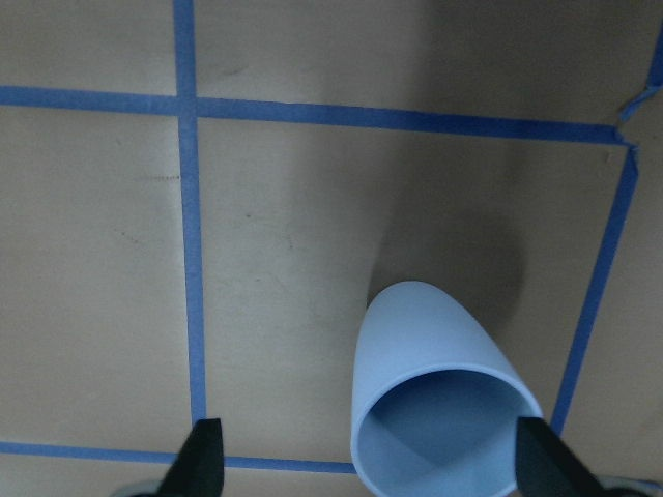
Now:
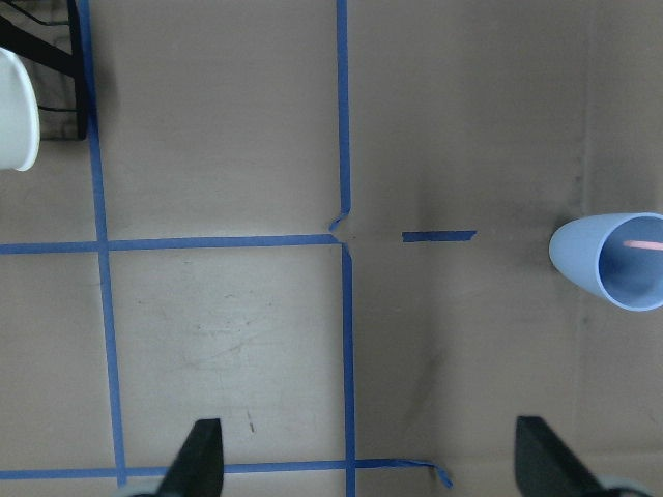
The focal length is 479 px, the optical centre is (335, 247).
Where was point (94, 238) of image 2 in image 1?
[172, 90]
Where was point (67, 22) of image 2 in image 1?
out of view
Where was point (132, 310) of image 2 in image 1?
[233, 227]
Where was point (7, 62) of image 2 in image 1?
out of view
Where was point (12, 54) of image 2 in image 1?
out of view
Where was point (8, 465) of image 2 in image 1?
[32, 437]
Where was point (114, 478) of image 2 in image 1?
hidden
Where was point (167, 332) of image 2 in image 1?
[290, 270]
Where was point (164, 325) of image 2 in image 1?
[286, 258]
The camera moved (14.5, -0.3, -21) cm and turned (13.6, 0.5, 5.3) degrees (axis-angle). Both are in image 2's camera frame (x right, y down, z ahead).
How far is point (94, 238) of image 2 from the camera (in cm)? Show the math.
Same point in image 1: (172, 90)
Lens distortion: small
With the camera's turn undone = (172, 90) rotated by (-13.6, -0.5, -5.3) degrees = (166, 223)
Disparity in x = 166 - 94 = 72 px
Pixels from centre = 166 - 335 = -169 px
Depth = (focal length · move right - pixels from centre · move ahead) / disparity = (479 · 14.5 - (-169) · (-21)) / 72 = (6945.5 - 3549) / 72 = 3396.5 / 72 = 47.2 cm
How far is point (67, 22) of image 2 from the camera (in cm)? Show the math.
Same point in image 1: out of view, so can't triangulate
Depth ≈ 44.0 cm
